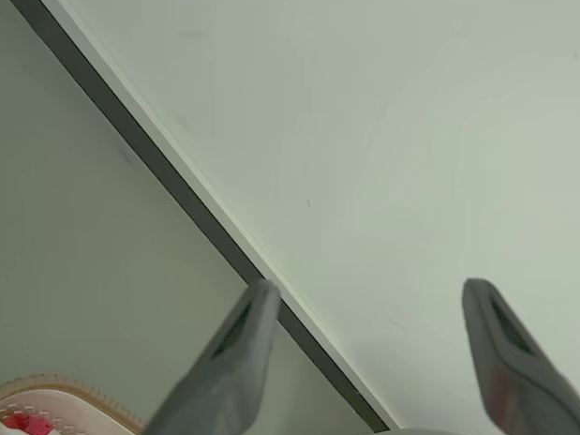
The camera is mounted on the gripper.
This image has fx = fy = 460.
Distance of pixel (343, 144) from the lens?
0.669 metres
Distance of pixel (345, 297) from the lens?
0.817 metres
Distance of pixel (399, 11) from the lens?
0.561 metres
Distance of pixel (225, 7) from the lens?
0.618 metres
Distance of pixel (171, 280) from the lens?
0.722 metres
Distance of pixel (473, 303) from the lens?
0.091 metres
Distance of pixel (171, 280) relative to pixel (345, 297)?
0.297 metres
